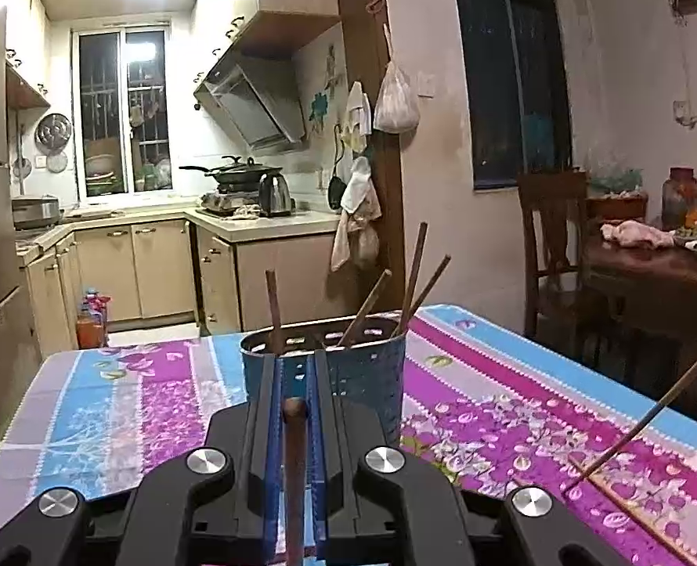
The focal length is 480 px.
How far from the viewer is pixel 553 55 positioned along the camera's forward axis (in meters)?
2.172

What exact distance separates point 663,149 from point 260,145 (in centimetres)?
234.0

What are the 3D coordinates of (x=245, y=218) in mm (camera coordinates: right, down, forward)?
(-478, -297, 2201)

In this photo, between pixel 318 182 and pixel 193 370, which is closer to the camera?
pixel 193 370

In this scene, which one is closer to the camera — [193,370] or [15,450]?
[15,450]

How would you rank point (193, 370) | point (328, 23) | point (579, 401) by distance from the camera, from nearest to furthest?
1. point (579, 401)
2. point (193, 370)
3. point (328, 23)

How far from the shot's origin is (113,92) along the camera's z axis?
3.132 m

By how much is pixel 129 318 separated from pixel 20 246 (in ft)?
4.549

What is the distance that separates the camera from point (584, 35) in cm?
212.4

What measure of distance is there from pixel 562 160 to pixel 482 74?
2.372 ft

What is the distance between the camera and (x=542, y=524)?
65 mm

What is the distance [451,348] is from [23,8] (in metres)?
2.771

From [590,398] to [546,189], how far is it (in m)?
1.709

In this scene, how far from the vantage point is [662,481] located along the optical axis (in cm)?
37.0

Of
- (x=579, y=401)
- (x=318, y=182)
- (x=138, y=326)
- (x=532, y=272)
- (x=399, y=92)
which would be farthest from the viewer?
(x=138, y=326)

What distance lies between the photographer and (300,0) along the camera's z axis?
172.2 centimetres

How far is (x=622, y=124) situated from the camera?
84.25 inches

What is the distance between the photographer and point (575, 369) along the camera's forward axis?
0.632 meters

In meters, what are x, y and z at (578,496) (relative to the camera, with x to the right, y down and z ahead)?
(0.214, 0.198, 0.377)

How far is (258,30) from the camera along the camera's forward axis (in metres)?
1.934

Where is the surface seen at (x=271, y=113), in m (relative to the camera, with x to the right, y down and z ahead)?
(-0.394, -0.882, 2.393)

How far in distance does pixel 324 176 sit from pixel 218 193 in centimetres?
64.3

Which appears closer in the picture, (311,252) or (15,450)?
(15,450)
